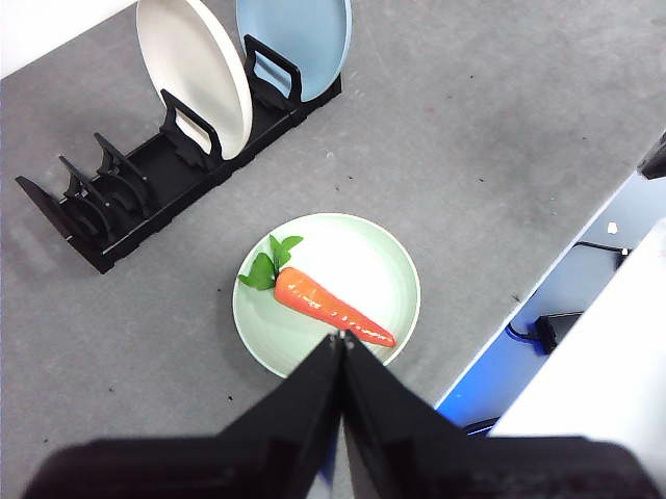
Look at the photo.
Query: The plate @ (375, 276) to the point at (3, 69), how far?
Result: roughly 670 millimetres
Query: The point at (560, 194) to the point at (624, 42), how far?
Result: roughly 326 millimetres
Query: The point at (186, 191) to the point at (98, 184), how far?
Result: roughly 117 millimetres
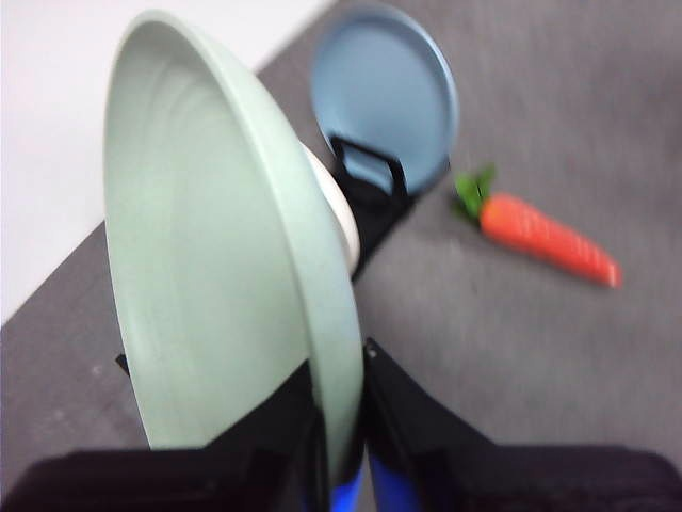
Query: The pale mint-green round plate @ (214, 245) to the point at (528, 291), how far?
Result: roughly 363 millimetres
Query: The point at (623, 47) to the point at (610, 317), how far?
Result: roughly 370 millimetres
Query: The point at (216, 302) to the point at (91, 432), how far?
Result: roughly 454 millimetres
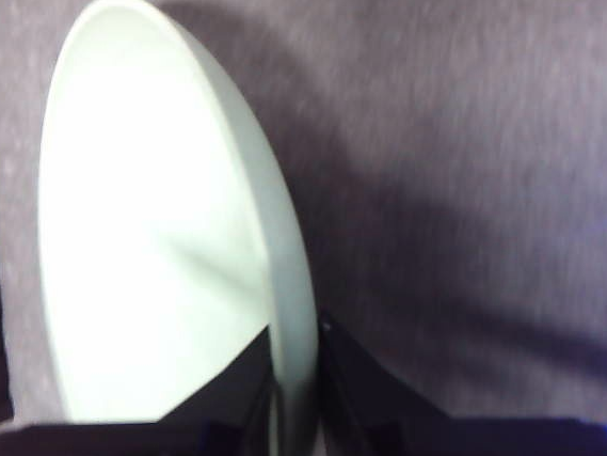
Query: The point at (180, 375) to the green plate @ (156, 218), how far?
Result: roughly 66 millimetres
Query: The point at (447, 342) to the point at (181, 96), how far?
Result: roughly 117 millimetres
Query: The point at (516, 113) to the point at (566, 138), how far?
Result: roughly 13 millimetres
